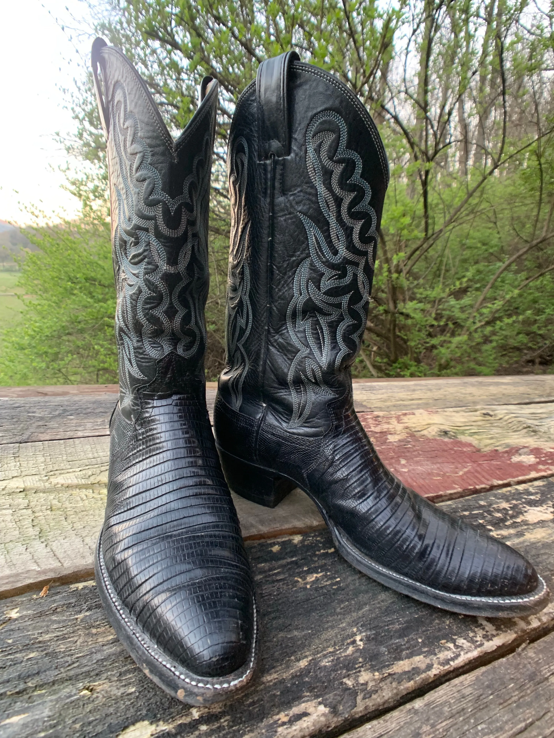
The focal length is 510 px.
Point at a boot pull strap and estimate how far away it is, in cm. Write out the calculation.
Location: (273, 105)
Endpoints: (268, 158), (276, 56)
Span in pixels = sqrt((276 - 268)**2 + (158 - 56)**2) = 102 px
Real span ~ 6.3 cm
Distance from the camera = focal length * real span / span in pixels = 510 * 6.3 / 102 = 31.5 cm
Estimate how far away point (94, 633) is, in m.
0.261
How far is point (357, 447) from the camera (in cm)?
35.6
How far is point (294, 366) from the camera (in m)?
0.358
